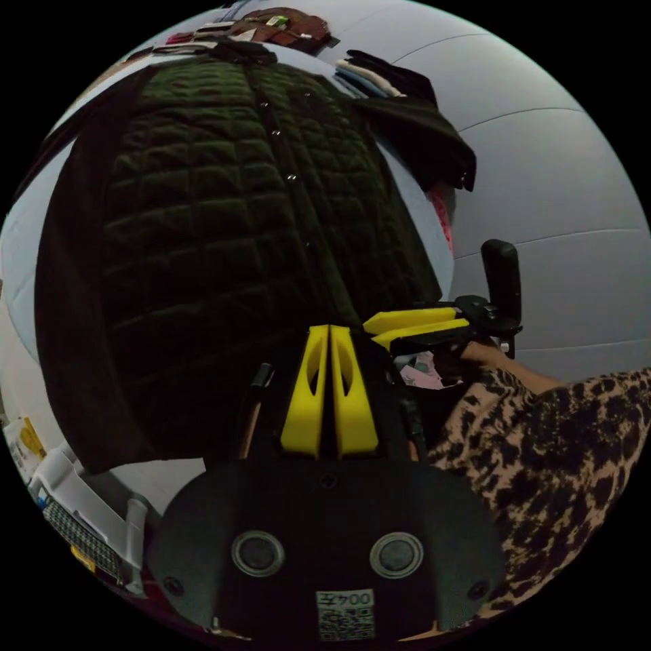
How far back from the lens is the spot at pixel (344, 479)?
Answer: 4.5 centimetres
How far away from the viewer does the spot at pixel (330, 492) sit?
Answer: 4.2 centimetres
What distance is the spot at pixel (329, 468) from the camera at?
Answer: 4.8 centimetres
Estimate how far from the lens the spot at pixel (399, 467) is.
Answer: 4.7 centimetres
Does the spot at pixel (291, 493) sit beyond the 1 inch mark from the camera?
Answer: yes
